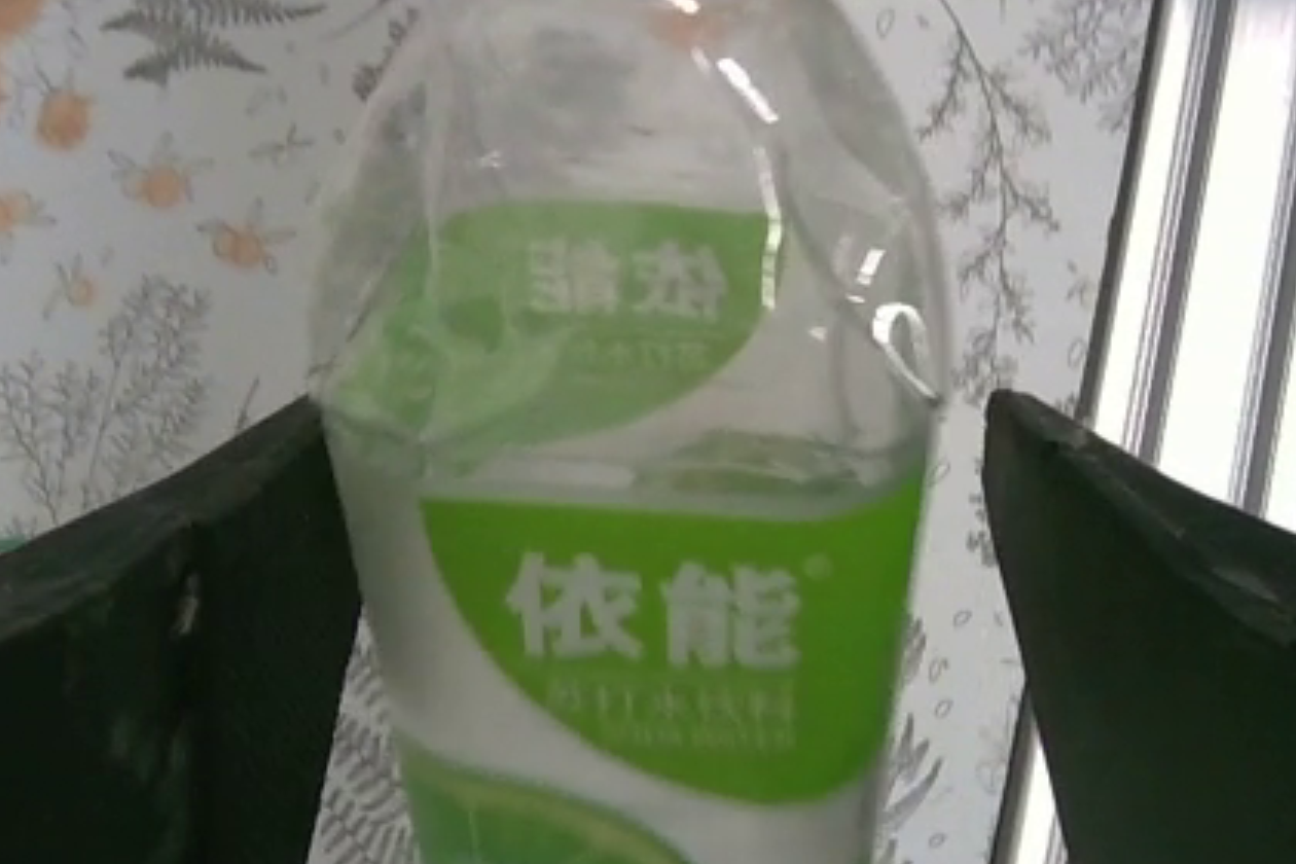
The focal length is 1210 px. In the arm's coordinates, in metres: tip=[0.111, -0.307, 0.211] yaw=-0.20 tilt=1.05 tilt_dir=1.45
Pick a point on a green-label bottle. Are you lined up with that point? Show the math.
Green-label bottle: pixel (649, 594)
Going straight down, the gripper lands at: (677, 410)
Error right in the image ~ 0.005 m (measured in the arm's xy plane; from this camera angle, the point appears left of the landing spot)
Error up in the image ~ -0.017 m
Image right, in the arm's axes = (cos(yaw), sin(yaw)) = (cos(-0.20), sin(-0.20)) = (0.980, -0.199)
Image up, in the arm's axes = (-sin(yaw), cos(yaw)) = (0.199, 0.980)
Move = error right * image right + error up * image up = 0.005 * (0.980, -0.199) + (-0.017) * (0.199, 0.980) = (0.002, -0.018) m
New position = tip + move = (0.111, -0.307) + (0.002, -0.018) = (0.113, -0.325) m
Length of the move = sqrt(0.002**2 + (-0.018)**2) = 0.018 m
Lined up (within 0.02 m)? 0.018 < 0.02, so yes
